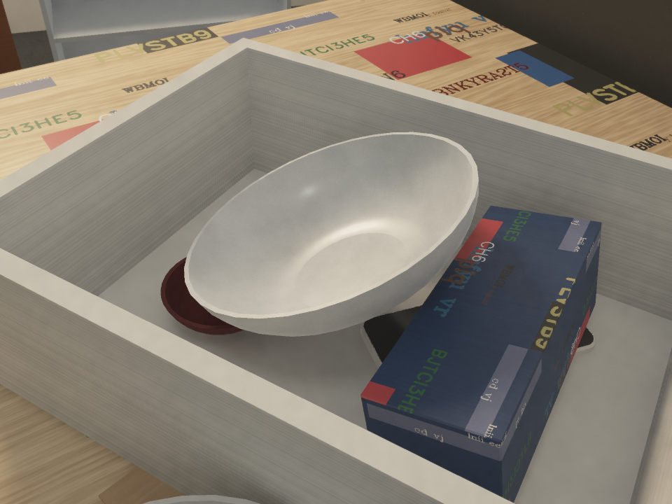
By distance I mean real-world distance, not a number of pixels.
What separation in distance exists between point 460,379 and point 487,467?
45 millimetres

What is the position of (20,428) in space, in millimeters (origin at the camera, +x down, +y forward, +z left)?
(108, 420, 193)

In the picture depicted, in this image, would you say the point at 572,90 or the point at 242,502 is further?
the point at 572,90

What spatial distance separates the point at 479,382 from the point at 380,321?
0.136 metres

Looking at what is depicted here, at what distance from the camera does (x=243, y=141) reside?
0.601 meters

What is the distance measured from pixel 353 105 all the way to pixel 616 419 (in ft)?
0.956

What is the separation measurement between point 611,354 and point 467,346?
0.509 ft

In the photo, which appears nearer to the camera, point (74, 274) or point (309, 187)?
point (74, 274)

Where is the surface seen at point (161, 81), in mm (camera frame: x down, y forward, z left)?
(-190, 767, 195)

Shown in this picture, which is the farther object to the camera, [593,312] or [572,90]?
[572,90]

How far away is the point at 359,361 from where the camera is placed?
0.461m

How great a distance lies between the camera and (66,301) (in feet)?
1.093

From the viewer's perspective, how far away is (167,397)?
328 millimetres

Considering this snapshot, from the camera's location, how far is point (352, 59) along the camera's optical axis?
82.2cm

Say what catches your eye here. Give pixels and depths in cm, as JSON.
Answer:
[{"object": "bowl", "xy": [335, 234], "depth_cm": 49.6}]

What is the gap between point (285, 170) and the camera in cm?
51.2

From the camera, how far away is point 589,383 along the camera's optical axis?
1.486ft

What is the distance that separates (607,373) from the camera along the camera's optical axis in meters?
0.460
